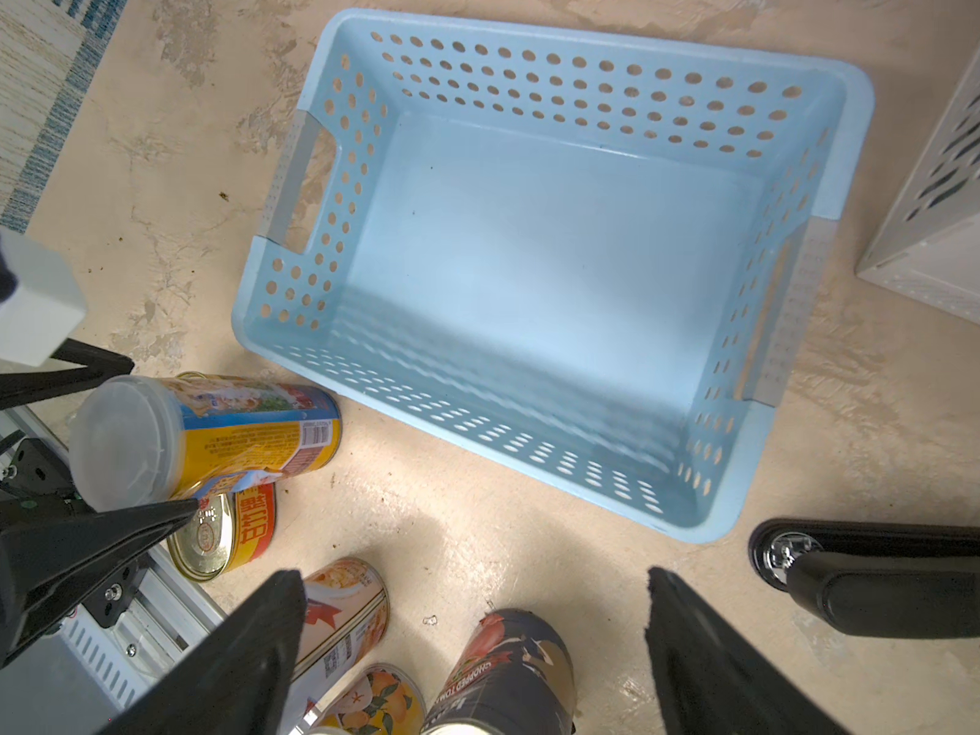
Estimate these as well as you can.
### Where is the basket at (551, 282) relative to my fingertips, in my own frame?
right 5.3 cm / up 0.5 cm / forward 22.6 cm

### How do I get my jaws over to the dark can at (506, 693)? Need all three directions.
right 1.5 cm / down 13.8 cm / forward 5.2 cm

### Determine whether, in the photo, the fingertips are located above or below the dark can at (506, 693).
above

